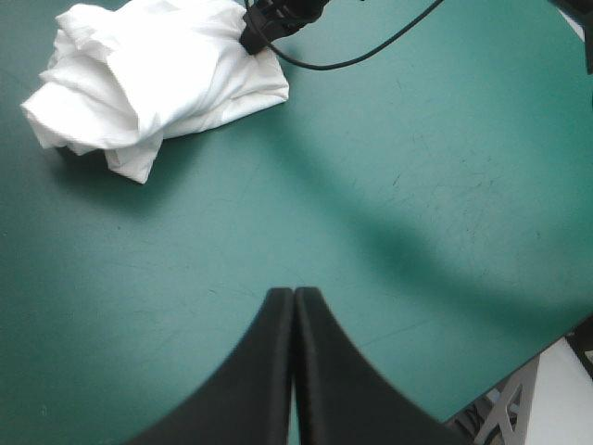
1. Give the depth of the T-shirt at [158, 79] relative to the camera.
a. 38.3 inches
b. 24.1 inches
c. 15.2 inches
c. 15.2 inches
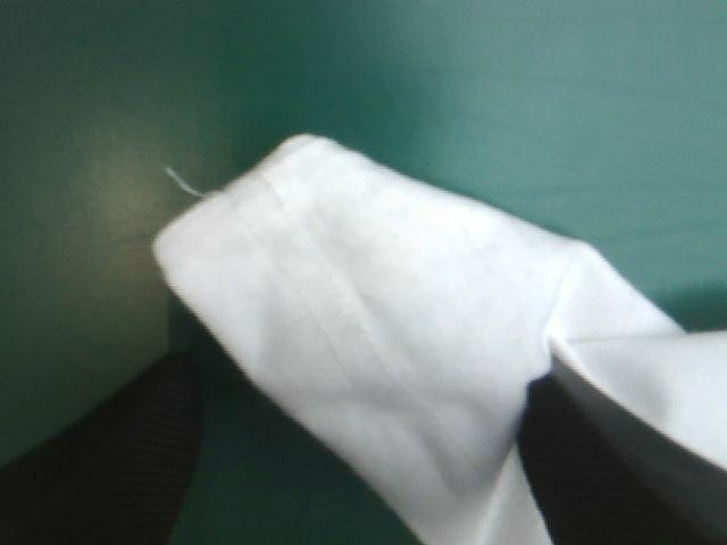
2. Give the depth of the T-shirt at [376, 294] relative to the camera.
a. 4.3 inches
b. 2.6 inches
a. 4.3 inches
